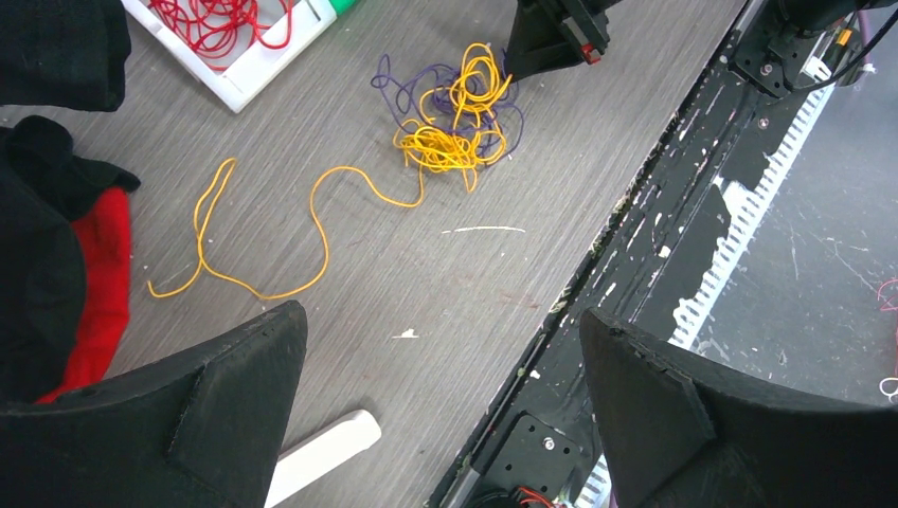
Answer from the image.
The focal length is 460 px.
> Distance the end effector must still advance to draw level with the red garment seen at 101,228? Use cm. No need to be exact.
Something like 17 centimeters.
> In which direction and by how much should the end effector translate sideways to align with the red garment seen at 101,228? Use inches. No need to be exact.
11 inches left, approximately.
